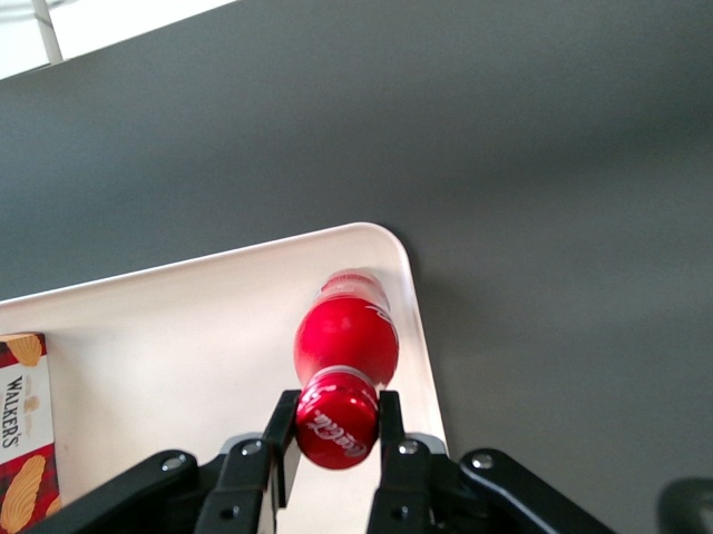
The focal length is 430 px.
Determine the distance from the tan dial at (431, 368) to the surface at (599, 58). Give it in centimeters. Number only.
Not in frame
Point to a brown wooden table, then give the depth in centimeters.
Not found
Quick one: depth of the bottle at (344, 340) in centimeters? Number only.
17.0
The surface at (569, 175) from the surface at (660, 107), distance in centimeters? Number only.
7.9
